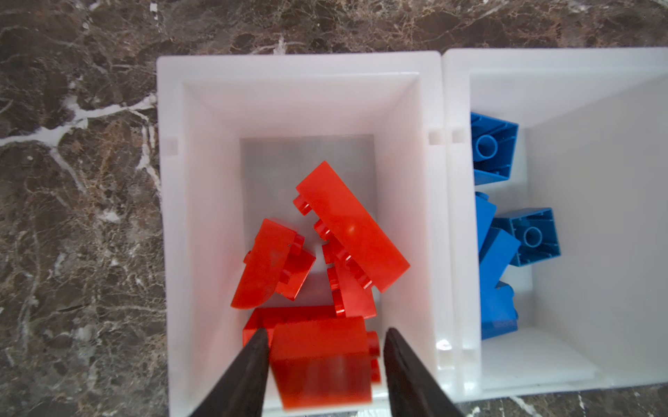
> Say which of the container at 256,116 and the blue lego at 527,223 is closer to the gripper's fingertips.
the container
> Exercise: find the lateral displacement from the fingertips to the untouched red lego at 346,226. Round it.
1 cm to the right
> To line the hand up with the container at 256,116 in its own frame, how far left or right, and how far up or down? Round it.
4 cm to the left and 7 cm up
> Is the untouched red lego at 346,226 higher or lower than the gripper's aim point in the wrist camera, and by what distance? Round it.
3 cm up
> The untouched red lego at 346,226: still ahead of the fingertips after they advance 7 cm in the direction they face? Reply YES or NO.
NO
